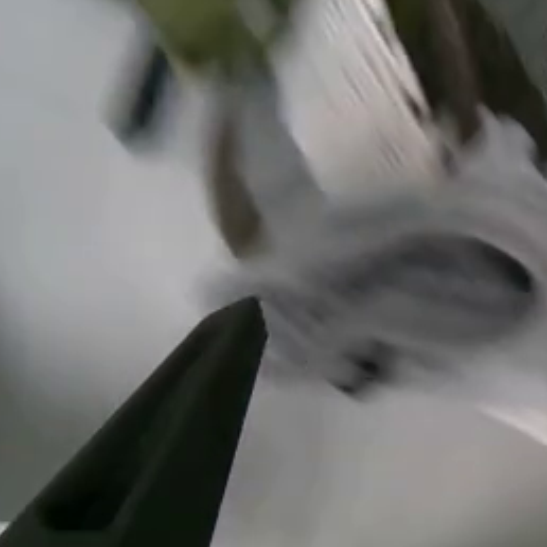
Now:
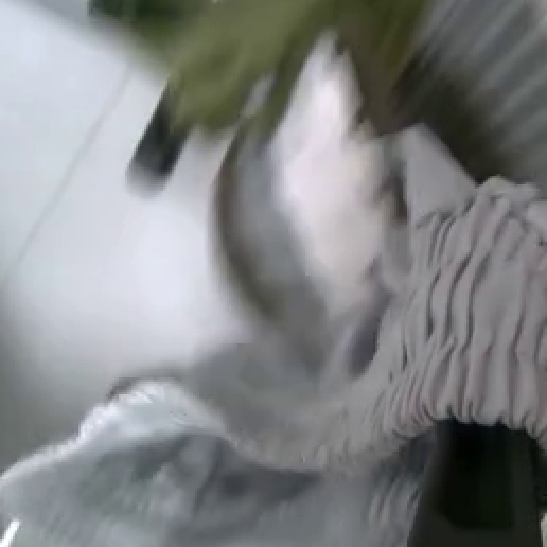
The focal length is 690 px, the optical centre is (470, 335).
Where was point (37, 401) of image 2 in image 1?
[23, 392]
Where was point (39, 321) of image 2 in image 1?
[18, 302]
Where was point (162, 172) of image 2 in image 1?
[144, 127]
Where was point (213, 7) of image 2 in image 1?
out of view
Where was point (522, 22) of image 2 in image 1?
out of view
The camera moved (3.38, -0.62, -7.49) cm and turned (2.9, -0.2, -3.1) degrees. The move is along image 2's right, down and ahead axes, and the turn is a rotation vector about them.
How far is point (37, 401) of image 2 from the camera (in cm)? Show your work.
In image 1: (23, 392)
Lens distortion: too large to triangulate
Depth ≈ 69.1 cm
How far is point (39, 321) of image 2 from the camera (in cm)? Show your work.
In image 1: (18, 302)
Lens distortion: too large to triangulate
Depth ≈ 69.4 cm
